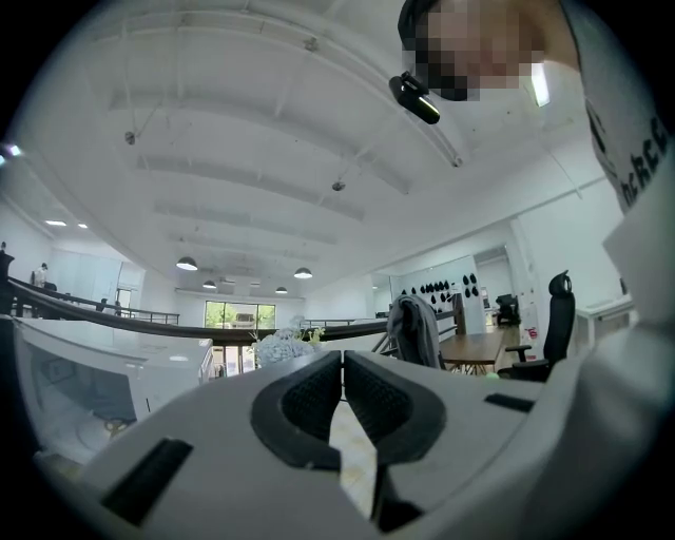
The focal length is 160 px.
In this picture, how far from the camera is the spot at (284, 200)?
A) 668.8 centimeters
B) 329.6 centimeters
B

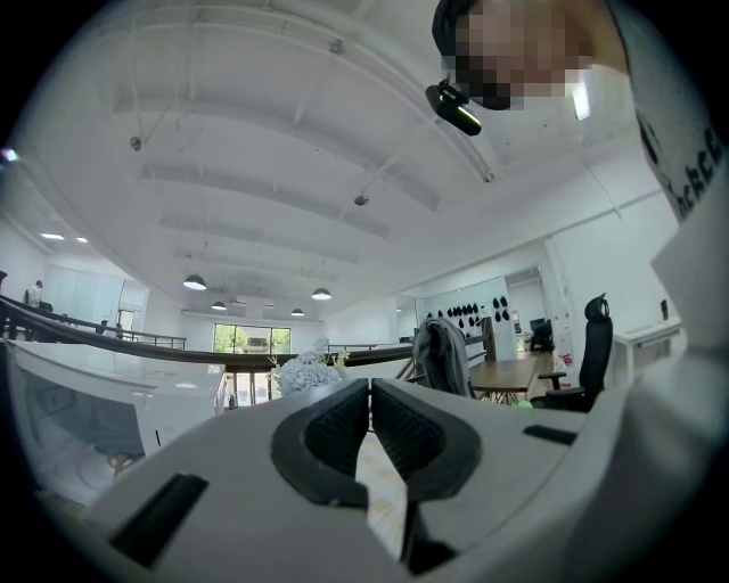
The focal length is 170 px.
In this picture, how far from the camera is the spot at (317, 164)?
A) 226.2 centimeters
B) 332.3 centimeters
A

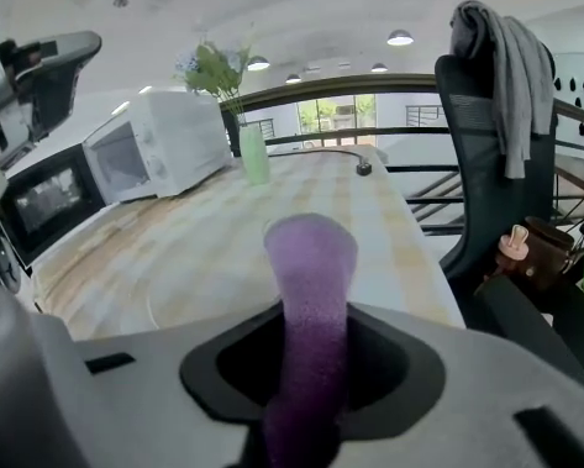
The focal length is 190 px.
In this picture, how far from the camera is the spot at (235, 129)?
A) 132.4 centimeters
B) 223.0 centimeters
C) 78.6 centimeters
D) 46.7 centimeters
C

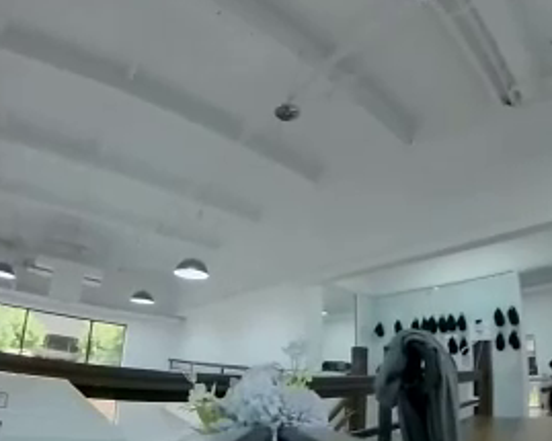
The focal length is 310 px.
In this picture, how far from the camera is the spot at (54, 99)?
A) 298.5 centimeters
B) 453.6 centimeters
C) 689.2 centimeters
A

